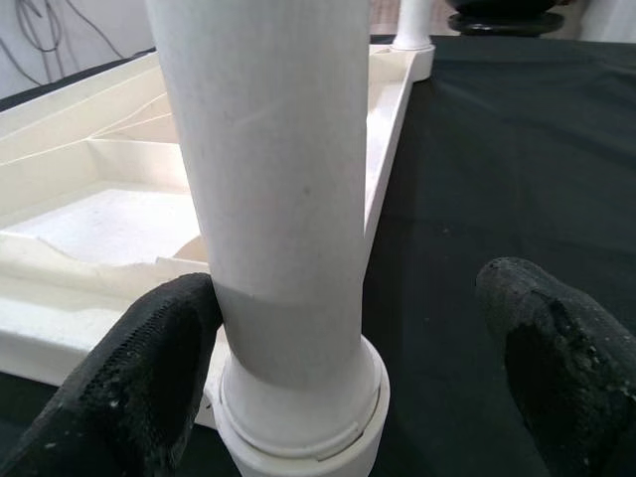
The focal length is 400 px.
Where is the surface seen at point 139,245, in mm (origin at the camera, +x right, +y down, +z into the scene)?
(-101, 7, 227)

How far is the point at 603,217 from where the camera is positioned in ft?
0.89

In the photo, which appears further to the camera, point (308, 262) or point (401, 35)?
point (401, 35)

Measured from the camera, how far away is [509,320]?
0.08 meters

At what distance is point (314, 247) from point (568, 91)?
1.780 ft

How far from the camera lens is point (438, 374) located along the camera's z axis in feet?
0.56

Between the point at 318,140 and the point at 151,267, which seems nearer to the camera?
the point at 318,140

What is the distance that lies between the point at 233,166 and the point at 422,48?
1.662ft

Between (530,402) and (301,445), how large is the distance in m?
0.05

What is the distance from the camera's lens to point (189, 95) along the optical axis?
2.58 inches

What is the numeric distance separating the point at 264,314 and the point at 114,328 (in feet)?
0.09

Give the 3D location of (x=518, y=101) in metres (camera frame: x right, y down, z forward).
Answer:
(0.231, -0.153, 0.463)

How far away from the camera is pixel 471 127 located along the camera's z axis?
0.40 m

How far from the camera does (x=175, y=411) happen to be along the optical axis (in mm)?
71

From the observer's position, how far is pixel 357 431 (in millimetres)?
98

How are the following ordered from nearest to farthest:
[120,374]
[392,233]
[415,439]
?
[120,374]
[415,439]
[392,233]

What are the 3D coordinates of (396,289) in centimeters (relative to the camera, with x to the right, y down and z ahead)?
(4.2, 3.0, 21.5)

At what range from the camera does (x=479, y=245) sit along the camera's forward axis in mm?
249

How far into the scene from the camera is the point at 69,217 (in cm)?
25.4

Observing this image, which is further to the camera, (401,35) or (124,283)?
(401,35)

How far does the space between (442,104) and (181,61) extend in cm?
44.4

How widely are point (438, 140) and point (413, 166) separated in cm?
6.2

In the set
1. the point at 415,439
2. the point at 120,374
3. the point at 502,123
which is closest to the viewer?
the point at 120,374
